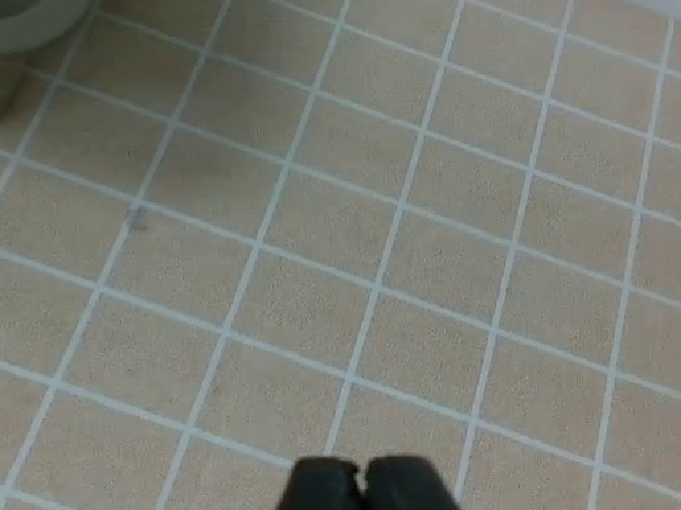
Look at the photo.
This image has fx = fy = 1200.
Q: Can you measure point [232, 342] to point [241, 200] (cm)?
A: approx. 6.0 centimetres
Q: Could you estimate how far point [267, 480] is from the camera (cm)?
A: approx. 40.4 centimetres
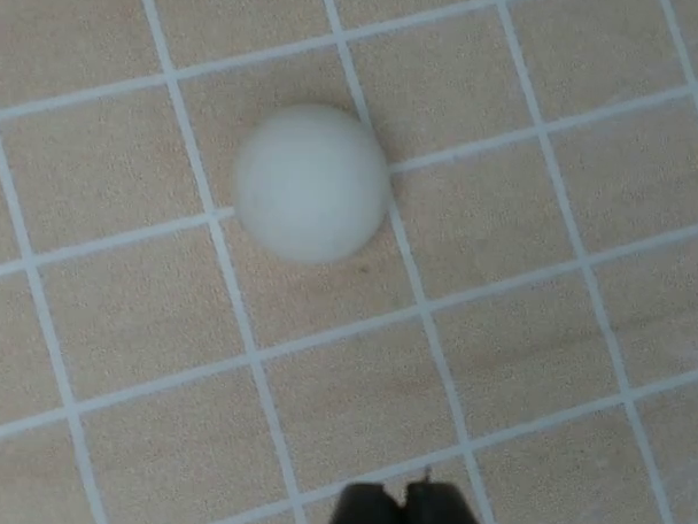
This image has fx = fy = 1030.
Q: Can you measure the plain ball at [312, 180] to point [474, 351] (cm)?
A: approx. 6.9 centimetres
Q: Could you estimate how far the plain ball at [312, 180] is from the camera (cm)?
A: approx. 24.8 centimetres
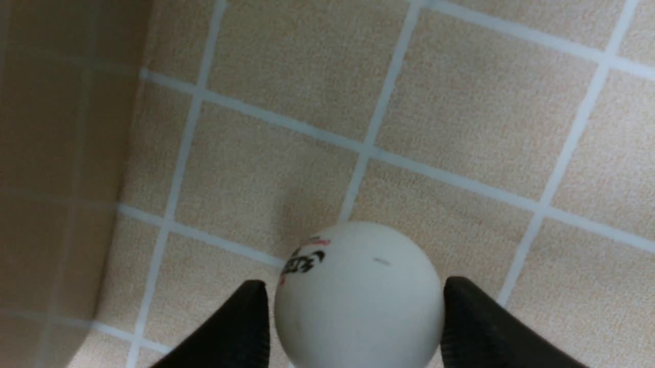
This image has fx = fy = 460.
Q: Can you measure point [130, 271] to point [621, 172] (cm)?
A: approx. 13.7 centimetres
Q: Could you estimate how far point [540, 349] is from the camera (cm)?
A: approx. 8.1 centimetres
